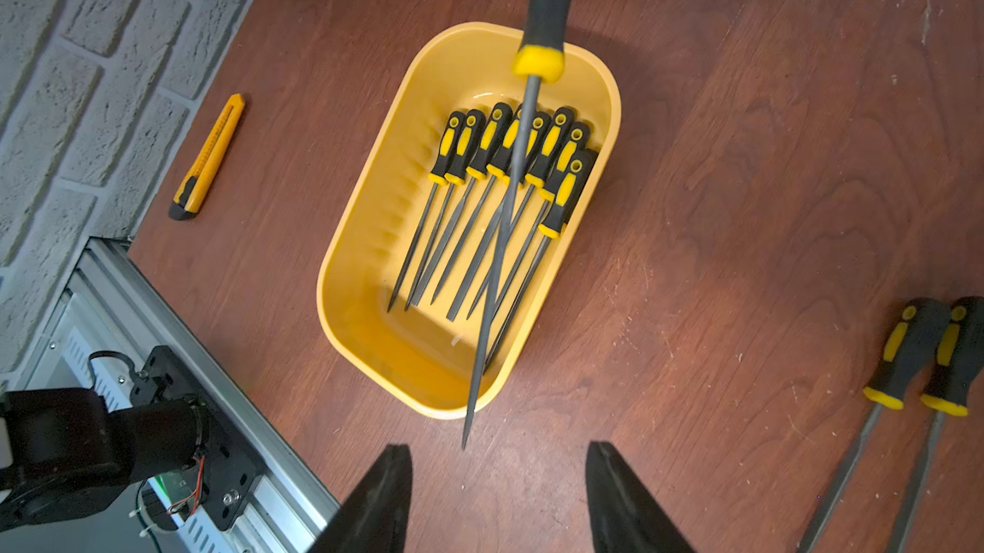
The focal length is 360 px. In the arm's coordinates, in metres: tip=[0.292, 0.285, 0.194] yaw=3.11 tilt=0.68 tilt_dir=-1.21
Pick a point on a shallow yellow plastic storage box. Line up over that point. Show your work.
Shallow yellow plastic storage box: pixel (412, 350)
Where the gripper would land: (576, 375)
Offset right in the image ≈ -0.134 m
Offset up in the image ≈ 0.014 m
Image right, in the arm's axes = (cos(yaw), sin(yaw)) = (cos(3.11), sin(3.11)) = (-1.000, 0.032)
Image up, in the arm's axes = (-sin(yaw), cos(yaw)) = (-0.032, -1.000)
Move = offset right × image right + offset up × image up = -0.134 × (-1.000, 0.032) + 0.014 × (-0.032, -1.000) = (0.134, -0.018) m
New position = tip + move = (0.292, 0.285) + (0.134, -0.018) = (0.426, 0.267) m
Distance to move = √(0.134² + (-0.018)²) = 0.135 m
Already lined up (within 0.02 m)? 0.135 ≥ 0.02, so no
